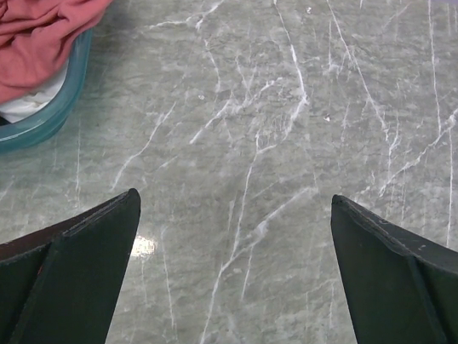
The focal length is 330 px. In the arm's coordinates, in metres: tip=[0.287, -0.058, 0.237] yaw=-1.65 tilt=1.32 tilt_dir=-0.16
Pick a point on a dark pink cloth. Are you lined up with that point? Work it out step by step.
Dark pink cloth: pixel (39, 1)
Spot straight below the gripper: (181, 264)
Error right in the picture ≈ -0.166 m
Error up in the picture ≈ 0.224 m
Picture right, in the arm's axes = (cos(yaw), sin(yaw)) = (cos(-1.65), sin(-1.65)) = (-0.079, -0.997)
Picture up, in the arm's axes = (-sin(yaw), cos(yaw)) = (0.997, -0.079)
Move = error right × picture right + error up × picture up = -0.166 × (-0.079, -0.997) + 0.224 × (0.997, -0.079) = (0.236, 0.148) m
Goal = tip + move = (0.287, -0.058) + (0.236, 0.148) = (0.523, 0.090) m
Distance to move = √(0.236² + 0.148²) = 0.279 m
Lined up (within 0.02 m)? 0.279 ≥ 0.02, so no
